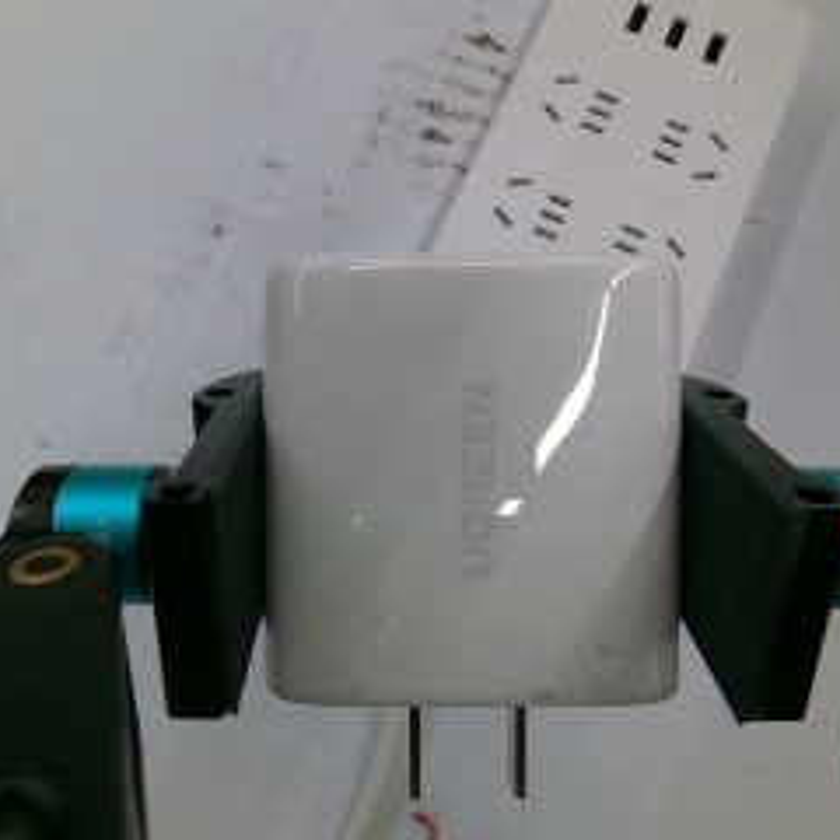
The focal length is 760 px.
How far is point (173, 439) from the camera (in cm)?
25.1
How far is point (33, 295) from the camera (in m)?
0.26
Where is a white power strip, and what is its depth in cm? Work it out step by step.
Location: (624, 145)
Opposite edges: (515, 87), (754, 187)
Apparent size = √((754 - 515)² + (187 - 87)²) = 259 px
Physical size ≈ 8.4 cm
Distance from the camera = focal length · physical size / apparent size = 760 · 8.4 / 259 = 24.6 cm
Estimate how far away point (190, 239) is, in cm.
26.8
